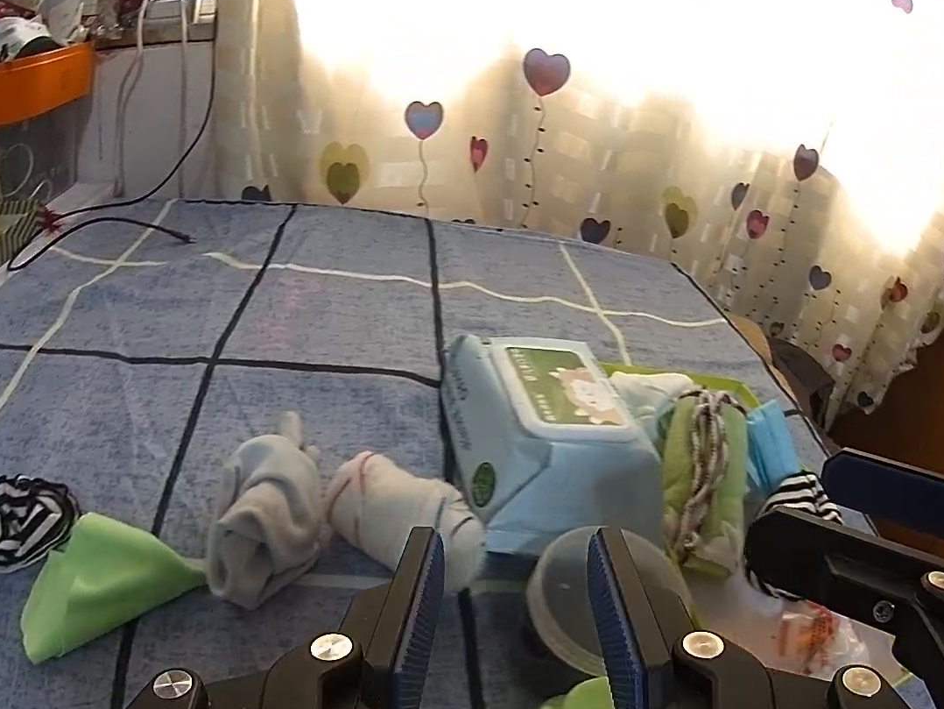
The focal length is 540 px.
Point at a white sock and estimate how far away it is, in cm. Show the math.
Position in the image: (375, 500)
Opposite edges: (327, 487), (482, 553)
Size in pixels = √((482 - 327)² + (553 - 487)²) = 168 px
Real size ≈ 7.9 cm
Depth = focal length × real size / size in pixels = 540 × 7.9 / 168 = 25.4 cm
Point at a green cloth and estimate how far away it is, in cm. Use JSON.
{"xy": [112, 571], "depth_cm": 18.5}
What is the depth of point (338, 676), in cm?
7.3
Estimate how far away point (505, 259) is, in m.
0.57
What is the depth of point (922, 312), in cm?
77.7
